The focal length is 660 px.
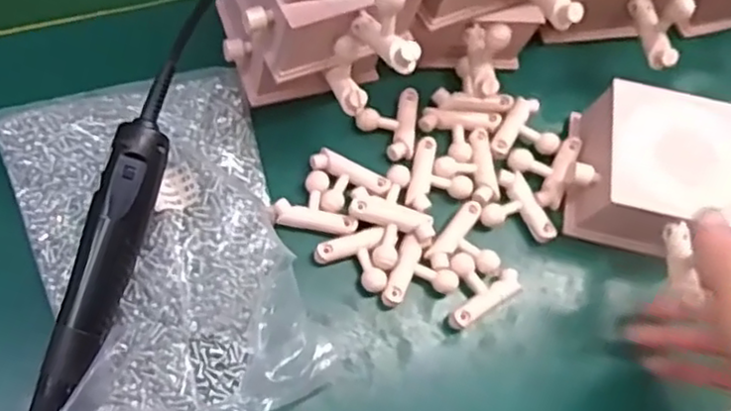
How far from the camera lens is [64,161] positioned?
1.453ft

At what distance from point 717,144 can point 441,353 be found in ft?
0.793

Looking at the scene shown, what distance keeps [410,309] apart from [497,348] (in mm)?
66

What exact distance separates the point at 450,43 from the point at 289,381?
0.313 meters

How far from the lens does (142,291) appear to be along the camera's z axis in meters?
0.414

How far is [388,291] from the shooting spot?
48.1 cm

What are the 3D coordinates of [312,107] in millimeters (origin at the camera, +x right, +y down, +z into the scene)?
(-45, -80, 548)

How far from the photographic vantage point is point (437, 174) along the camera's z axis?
0.531m

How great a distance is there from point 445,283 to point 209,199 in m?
0.179

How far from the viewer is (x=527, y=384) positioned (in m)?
0.503

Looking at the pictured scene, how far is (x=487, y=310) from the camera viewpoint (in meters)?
0.497

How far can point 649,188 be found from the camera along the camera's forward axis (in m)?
0.504

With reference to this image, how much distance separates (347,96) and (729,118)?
0.276m

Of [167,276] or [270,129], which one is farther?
[270,129]

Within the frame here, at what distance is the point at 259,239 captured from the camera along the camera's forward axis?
467 millimetres

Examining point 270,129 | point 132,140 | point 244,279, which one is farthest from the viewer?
point 270,129

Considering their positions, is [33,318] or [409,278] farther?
[409,278]

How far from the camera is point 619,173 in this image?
507 mm

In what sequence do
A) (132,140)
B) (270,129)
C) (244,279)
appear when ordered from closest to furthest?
(132,140) < (244,279) < (270,129)

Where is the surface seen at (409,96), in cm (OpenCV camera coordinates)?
(3.0, -8.5, 55.3)

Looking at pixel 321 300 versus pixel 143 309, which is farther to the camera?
pixel 321 300

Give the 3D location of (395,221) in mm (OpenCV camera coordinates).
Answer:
(18, 12, 495)

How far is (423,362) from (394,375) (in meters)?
0.023
